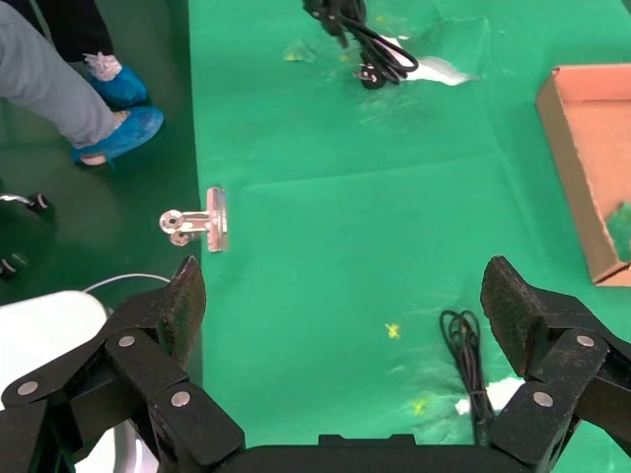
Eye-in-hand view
Say the depth of the spot at (44,270).
102.9cm
Compute the norm of the vector from the spot at (557,29) to the spot at (44,270).
113.9cm
Estimate how far the spot at (314,22) lies from the spot at (564,226) in the physical scene.
41.3cm
Could you estimate how far the spot at (557,29) is from the camera?
58.0cm
Is the spot at (299,299) farther from the camera than the spot at (89,183), or is it the other way around?
The spot at (89,183)
